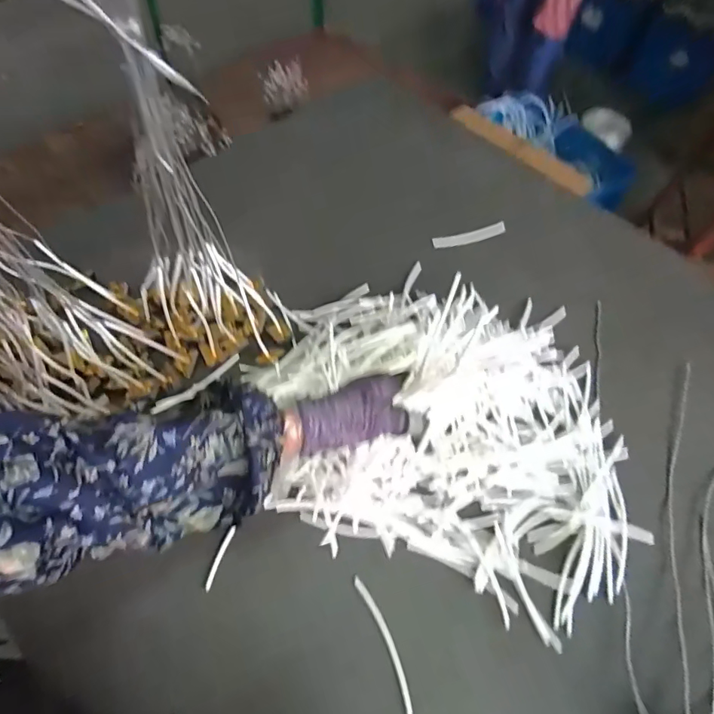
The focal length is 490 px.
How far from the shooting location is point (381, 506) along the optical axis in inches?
21.89

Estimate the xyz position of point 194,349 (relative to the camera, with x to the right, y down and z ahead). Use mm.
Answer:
(-213, -10, 641)

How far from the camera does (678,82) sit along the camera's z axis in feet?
6.869

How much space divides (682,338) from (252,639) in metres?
0.662

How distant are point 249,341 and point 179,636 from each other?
346mm

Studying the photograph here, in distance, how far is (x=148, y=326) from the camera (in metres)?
0.655

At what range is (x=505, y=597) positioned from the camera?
520 millimetres

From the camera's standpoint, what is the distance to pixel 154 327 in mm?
658

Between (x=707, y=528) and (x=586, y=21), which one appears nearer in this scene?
(x=707, y=528)

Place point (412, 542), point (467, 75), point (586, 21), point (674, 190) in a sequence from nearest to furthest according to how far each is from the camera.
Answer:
point (412, 542)
point (674, 190)
point (467, 75)
point (586, 21)

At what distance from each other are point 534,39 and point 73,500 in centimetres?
205.6

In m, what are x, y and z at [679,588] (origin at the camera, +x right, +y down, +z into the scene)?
(0.337, 0.242, 0.522)

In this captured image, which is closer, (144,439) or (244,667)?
(144,439)

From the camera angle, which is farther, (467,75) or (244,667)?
(467,75)

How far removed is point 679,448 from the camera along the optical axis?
61.3cm

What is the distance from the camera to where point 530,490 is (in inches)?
22.55

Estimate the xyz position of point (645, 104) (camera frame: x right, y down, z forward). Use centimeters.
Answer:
(127.3, -111.7, 220.7)

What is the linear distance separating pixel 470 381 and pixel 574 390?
149 millimetres

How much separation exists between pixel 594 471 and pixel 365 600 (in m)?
0.303

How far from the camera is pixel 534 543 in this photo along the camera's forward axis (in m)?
0.544

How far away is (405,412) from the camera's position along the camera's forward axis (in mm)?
450

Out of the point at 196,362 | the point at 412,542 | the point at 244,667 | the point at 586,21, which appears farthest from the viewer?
the point at 586,21

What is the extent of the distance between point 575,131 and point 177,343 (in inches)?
63.54
